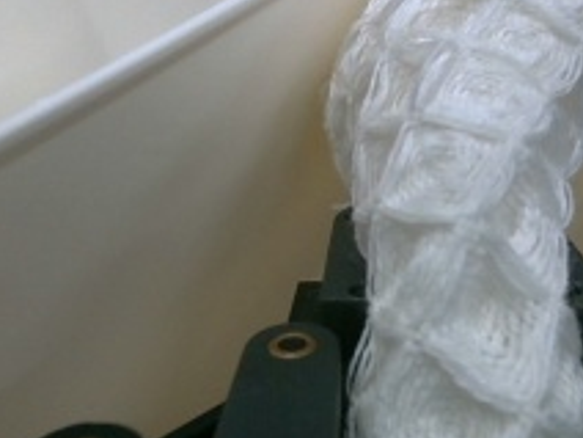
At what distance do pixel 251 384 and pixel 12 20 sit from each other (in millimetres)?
245

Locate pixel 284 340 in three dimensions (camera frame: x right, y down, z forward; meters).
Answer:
(-0.001, 0.015, 0.078)

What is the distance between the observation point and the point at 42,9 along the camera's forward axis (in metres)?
0.27

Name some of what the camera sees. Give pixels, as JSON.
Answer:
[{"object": "cloth", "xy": [496, 194]}]

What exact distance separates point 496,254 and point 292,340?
2.8cm

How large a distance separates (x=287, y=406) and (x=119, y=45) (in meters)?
0.24

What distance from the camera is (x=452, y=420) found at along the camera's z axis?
0.06 m

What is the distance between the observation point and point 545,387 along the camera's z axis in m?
0.06

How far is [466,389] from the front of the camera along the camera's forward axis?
64 mm

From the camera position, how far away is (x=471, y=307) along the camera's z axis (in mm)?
68

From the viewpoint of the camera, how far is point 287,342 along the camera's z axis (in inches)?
3.07

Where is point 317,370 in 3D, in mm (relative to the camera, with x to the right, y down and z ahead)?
(3, 18, 71)

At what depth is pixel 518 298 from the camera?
0.07 metres

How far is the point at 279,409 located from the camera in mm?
65
